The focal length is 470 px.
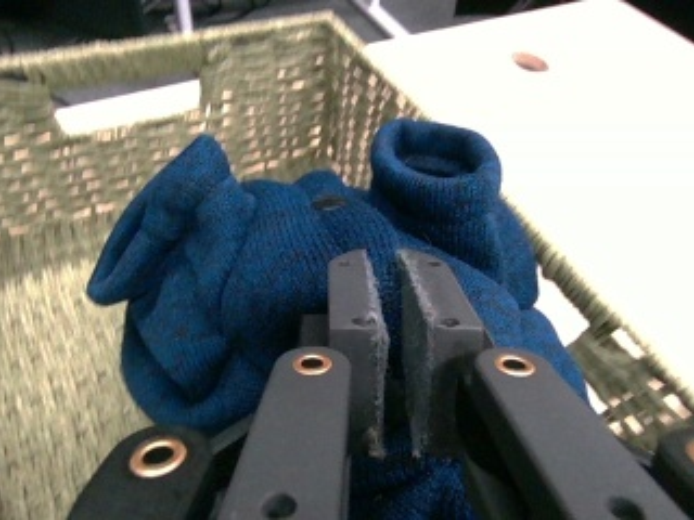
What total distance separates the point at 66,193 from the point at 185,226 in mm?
200

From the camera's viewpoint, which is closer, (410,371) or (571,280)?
(410,371)

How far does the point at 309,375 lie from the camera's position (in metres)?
0.07

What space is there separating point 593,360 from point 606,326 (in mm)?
19

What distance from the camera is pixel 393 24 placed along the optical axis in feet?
5.99

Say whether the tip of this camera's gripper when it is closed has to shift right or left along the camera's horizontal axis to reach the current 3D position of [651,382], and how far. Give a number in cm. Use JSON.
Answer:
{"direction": "right", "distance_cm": 10.9}

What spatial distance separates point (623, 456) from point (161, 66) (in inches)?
10.97

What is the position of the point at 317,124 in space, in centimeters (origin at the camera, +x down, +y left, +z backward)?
(-9.9, 2.1, -34.3)

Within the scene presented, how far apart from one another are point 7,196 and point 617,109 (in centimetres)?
53.9

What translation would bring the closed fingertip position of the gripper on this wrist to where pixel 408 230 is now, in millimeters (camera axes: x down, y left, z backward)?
(-17, -10, -31)

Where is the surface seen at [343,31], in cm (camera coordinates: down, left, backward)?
(-14.0, 0.2, -28.6)

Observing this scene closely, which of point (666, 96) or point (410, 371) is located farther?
point (666, 96)

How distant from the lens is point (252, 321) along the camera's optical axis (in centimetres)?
11.0

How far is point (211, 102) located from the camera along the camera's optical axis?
0.29m

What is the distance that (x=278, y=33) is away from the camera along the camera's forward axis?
279mm

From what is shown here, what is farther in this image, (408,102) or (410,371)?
(408,102)

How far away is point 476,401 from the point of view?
0.07 metres

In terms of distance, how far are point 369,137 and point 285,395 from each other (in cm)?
25.6

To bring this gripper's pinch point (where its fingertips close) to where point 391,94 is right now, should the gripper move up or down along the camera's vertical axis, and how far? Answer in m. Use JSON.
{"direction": "up", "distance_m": 0.102}

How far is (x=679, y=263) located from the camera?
1.216ft

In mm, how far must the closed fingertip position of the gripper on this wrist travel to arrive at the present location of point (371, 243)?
19

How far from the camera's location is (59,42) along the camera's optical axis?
4.853 feet

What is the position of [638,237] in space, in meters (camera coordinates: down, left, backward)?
(-0.019, -0.236, -0.381)

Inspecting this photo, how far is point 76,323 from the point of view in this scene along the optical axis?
0.27m

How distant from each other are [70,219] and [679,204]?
1.592ft

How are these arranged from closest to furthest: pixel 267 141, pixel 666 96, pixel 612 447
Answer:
pixel 612 447
pixel 267 141
pixel 666 96

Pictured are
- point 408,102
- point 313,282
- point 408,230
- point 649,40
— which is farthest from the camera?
point 649,40
